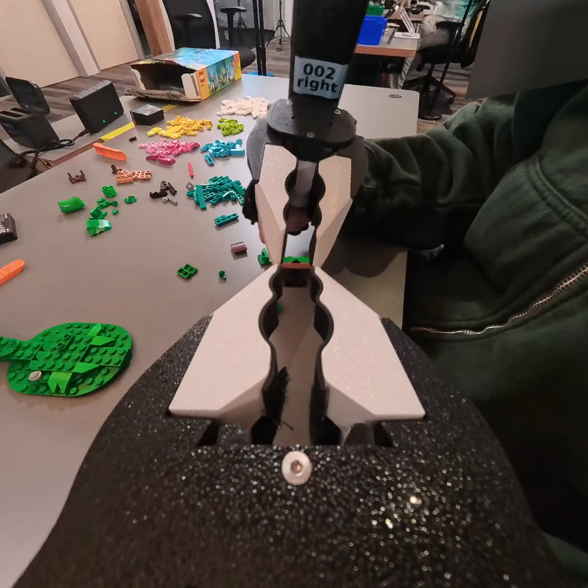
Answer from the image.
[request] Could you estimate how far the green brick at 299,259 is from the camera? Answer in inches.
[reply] 5.9 inches
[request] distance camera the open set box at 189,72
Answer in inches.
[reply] 24.9 inches
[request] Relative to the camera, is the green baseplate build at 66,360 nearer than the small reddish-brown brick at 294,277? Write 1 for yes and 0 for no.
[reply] 0
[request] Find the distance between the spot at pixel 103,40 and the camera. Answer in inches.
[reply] 138.5 inches
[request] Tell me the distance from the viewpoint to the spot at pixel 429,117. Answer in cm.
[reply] 270.7 centimeters
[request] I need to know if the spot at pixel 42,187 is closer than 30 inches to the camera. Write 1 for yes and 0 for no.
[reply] 1
